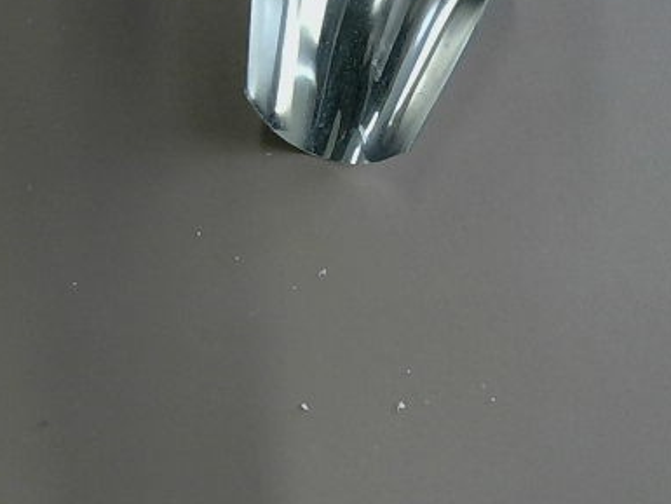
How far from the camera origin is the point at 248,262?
0.34m

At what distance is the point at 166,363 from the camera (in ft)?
1.11

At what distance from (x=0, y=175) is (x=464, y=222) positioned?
0.19 m

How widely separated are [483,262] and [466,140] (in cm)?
5.1

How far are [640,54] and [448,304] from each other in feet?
0.43

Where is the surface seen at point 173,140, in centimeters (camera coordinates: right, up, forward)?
(-6.7, 4.6, 33.7)

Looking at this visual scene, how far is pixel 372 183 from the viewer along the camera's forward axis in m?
0.33

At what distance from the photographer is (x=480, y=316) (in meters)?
0.33

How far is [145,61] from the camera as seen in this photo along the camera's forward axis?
1.104ft

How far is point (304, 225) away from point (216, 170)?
0.04 m

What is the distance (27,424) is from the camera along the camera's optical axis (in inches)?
13.53

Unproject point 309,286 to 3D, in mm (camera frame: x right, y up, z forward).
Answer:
(-11, -14, 336)

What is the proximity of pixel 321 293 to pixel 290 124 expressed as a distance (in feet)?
0.23

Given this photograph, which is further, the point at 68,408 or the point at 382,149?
the point at 68,408

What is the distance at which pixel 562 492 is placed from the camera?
0.33 meters

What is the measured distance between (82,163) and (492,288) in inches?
6.94

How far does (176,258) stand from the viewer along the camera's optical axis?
0.34 metres

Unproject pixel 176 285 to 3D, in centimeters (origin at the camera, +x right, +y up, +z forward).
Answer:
(-6.5, -1.3, 33.9)

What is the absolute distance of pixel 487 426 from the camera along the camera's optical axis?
333mm

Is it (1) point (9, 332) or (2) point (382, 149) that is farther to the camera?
(1) point (9, 332)
